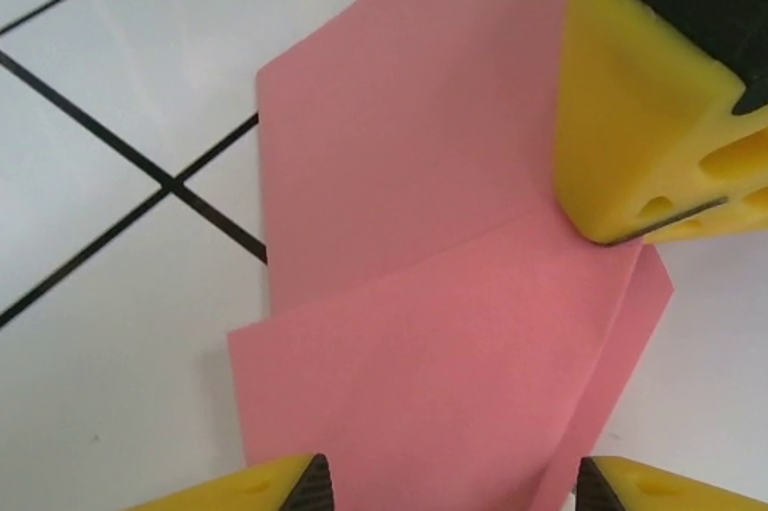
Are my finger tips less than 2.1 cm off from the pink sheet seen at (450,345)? no
